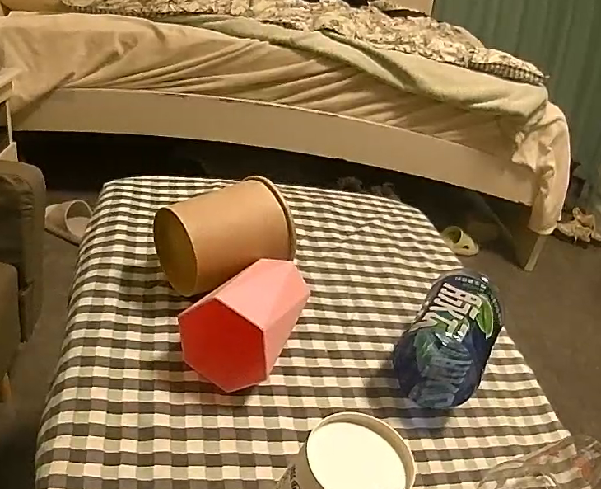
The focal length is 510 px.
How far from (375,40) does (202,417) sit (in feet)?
4.648

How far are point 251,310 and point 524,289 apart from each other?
1.633 meters

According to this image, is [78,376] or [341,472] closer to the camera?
[341,472]

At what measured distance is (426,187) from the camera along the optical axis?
6.518 feet

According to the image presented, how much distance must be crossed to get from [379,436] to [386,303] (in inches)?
9.35

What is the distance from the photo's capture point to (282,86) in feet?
4.698

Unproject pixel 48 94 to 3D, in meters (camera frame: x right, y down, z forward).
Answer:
(-0.697, -0.472, 1.315)

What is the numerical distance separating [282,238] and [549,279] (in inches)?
68.54

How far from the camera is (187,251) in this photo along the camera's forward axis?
0.368m

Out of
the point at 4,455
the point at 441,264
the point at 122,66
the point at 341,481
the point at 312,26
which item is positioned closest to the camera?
the point at 341,481

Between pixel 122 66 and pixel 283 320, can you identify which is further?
pixel 122 66

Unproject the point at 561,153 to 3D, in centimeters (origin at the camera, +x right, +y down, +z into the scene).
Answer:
(92.1, -35.1, 158.3)

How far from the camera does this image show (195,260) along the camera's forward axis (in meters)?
0.359

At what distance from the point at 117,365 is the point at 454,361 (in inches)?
9.03

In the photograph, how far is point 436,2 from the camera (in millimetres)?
2777

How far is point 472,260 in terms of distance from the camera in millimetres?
1752

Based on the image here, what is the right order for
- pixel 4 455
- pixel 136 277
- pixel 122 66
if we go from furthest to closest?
1. pixel 122 66
2. pixel 4 455
3. pixel 136 277

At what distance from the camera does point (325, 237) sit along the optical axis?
0.536m

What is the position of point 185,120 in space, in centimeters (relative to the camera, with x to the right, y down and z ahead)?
(-31.4, -36.5, 142.3)

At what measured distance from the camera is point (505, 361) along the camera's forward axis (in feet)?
1.407

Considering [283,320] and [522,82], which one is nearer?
[283,320]

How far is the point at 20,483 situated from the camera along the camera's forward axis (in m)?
0.678

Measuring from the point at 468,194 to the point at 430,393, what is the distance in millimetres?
1918
